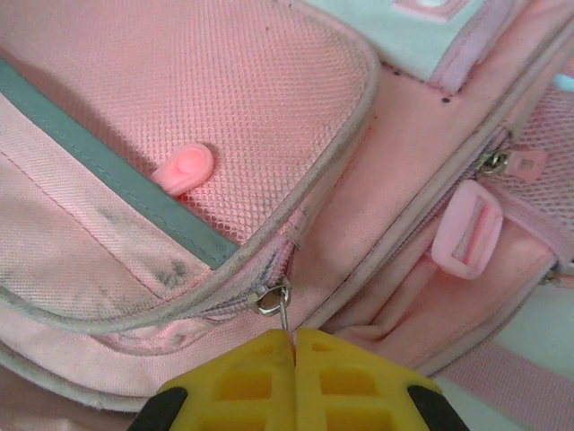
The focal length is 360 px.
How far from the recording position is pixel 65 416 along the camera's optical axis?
0.126 metres

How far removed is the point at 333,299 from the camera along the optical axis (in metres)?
0.114

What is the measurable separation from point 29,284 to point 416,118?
0.141 meters

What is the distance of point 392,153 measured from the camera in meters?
0.125

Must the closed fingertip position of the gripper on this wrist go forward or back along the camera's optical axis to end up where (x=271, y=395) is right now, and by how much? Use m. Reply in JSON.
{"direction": "back", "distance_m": 0.030}

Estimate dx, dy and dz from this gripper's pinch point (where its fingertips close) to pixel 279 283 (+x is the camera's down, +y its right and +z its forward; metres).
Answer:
(-0.015, -0.004, 0.013)

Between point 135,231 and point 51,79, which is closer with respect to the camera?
point 135,231

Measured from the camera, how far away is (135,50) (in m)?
0.169

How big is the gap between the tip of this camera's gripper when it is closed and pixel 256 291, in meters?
0.021

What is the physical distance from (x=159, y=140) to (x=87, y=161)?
2.4cm

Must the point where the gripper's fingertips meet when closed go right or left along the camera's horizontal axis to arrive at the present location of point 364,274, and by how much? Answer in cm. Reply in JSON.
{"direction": "right", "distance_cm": 2.3}

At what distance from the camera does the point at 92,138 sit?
118 mm

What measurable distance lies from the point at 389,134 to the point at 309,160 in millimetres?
36

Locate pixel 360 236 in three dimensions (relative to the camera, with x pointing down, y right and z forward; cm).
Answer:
(0.6, 2.4, 11.7)

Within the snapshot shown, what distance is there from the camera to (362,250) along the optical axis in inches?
4.54

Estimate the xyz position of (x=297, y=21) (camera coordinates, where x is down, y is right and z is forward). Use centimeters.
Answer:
(-7.9, 0.4, 14.1)

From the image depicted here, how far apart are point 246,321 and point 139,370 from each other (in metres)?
0.040

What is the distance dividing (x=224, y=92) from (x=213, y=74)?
1.0cm

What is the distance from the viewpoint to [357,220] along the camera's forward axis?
0.390ft

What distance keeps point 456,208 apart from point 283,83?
7.4 centimetres

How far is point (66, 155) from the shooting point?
120 millimetres

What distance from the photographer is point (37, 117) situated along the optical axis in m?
0.124

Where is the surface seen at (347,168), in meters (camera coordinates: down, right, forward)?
(-0.018, 0.021, 0.125)

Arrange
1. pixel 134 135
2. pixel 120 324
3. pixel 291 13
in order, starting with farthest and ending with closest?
pixel 291 13 > pixel 134 135 > pixel 120 324

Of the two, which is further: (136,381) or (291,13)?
(291,13)

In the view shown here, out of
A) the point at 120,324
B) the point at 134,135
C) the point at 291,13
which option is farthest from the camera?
the point at 291,13
